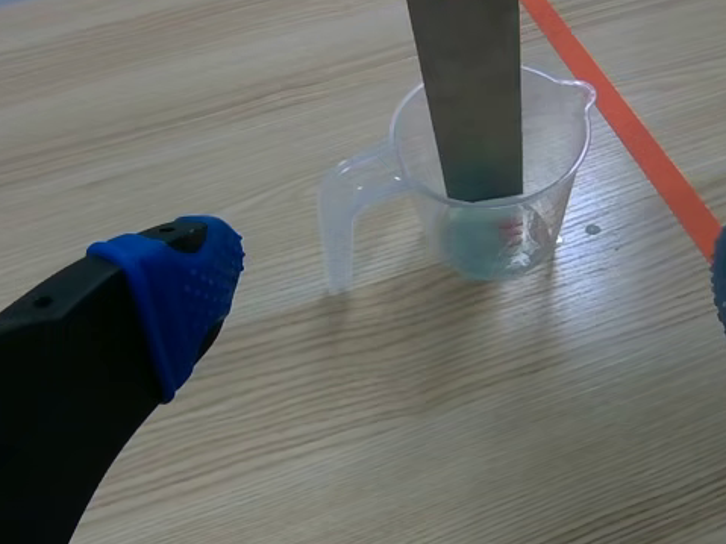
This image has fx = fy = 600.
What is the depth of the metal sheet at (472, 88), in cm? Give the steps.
True size: about 3.9 cm
Edges: (428, 97), (519, 80)
Size in the image = sqrt((519 - 428)^2 + (97 - 80)^2) = 93 px
Depth = focal length * true size / size in the image = 600 * 3.9 / 93 = 25.2 cm
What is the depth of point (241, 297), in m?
0.336
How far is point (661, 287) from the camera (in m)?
0.318
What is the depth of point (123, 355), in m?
0.084
